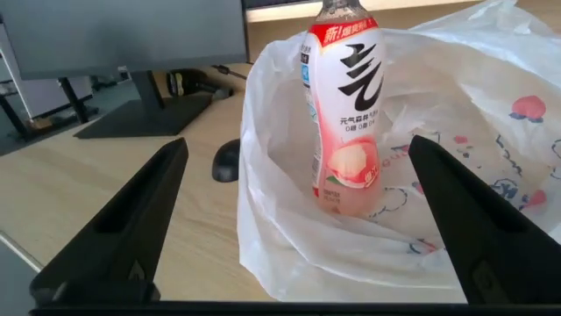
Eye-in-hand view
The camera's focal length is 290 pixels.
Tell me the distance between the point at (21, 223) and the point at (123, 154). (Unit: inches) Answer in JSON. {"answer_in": 6.3}
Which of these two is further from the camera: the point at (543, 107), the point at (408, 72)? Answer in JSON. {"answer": "point at (408, 72)"}
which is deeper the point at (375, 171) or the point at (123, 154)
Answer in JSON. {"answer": "point at (123, 154)"}
